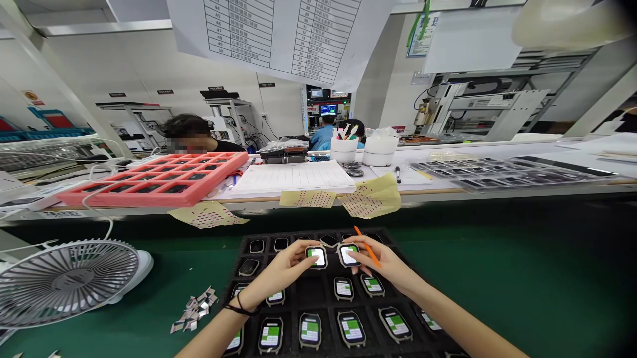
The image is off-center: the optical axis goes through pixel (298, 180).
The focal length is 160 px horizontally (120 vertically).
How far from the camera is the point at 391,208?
1.267 feet

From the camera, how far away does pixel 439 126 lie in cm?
127.6

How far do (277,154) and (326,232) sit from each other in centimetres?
37.6

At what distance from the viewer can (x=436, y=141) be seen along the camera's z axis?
1.031 meters

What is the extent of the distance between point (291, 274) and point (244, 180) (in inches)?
12.04

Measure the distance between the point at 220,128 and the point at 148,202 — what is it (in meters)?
2.318

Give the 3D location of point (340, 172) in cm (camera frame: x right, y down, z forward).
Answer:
(12.0, -3.1, 45.2)

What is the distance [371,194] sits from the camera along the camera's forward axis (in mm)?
343

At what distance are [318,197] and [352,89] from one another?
261 millimetres

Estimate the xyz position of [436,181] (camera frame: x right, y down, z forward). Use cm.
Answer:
(33.0, 0.5, 37.8)

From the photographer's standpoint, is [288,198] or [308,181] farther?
[308,181]

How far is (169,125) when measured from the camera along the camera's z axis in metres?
0.884

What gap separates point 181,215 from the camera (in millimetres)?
396

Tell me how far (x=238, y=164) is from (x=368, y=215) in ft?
1.495

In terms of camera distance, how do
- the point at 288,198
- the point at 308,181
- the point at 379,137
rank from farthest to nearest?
the point at 379,137
the point at 308,181
the point at 288,198

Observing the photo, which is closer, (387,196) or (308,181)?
(387,196)

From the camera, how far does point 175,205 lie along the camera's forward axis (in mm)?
334

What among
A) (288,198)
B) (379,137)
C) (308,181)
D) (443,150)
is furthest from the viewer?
(443,150)

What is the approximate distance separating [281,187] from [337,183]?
13.9 centimetres

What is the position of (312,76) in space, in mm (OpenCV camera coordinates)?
(18, -173, 199)

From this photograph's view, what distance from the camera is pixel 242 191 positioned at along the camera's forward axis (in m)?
0.379

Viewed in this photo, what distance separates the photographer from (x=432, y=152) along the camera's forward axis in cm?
59.0

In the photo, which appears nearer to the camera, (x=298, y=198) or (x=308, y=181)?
(x=298, y=198)
